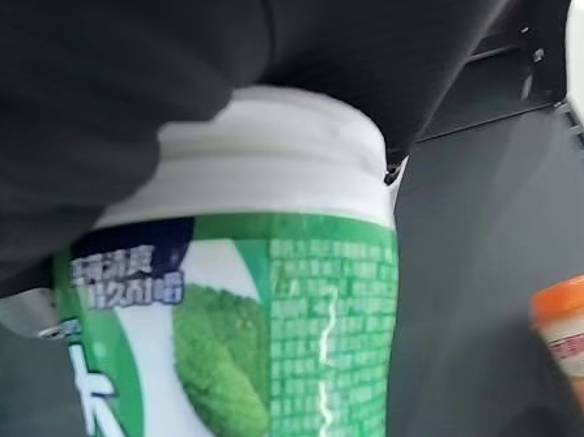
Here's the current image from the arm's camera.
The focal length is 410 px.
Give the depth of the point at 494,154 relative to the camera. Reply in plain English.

The point at 494,154 sits 398 millimeters from the camera.

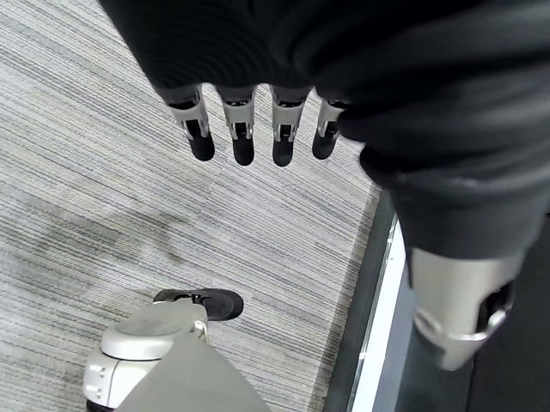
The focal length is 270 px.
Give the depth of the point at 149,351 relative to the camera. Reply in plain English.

The point at 149,351 sits 229 millimeters from the camera.

